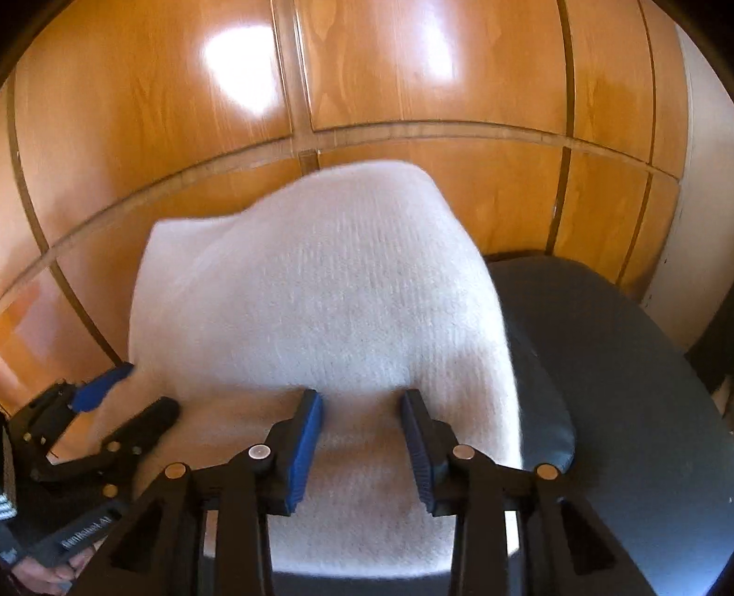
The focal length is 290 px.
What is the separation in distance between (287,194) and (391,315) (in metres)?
0.111

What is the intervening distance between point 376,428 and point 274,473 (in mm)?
47

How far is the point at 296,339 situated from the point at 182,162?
255 millimetres

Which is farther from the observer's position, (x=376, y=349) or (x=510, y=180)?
(x=510, y=180)

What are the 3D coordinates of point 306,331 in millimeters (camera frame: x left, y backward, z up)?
(26, -121, -14)

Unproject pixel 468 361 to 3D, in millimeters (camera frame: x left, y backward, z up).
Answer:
(-41, -109, -25)

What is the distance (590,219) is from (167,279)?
65.6cm

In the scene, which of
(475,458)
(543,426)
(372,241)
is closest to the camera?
(475,458)

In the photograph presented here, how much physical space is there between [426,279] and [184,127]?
0.929 feet

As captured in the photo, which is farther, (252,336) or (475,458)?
(252,336)

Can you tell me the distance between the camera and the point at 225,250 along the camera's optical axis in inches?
6.18

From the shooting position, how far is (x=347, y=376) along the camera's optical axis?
0.113 meters

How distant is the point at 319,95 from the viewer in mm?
235

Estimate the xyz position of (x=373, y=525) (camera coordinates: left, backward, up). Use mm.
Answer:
(-3, -77, -78)

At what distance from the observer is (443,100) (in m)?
0.261

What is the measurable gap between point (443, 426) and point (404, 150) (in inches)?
11.46

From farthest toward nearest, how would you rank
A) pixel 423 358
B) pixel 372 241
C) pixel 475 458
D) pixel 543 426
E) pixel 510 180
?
pixel 510 180, pixel 543 426, pixel 372 241, pixel 423 358, pixel 475 458

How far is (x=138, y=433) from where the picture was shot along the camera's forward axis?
0.314 ft

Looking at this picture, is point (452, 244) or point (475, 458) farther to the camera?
point (452, 244)

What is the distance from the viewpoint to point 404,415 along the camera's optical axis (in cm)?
9.9

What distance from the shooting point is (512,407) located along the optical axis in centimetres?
9.8

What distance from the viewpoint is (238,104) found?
21.8 centimetres

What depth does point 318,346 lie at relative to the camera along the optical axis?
0.388ft
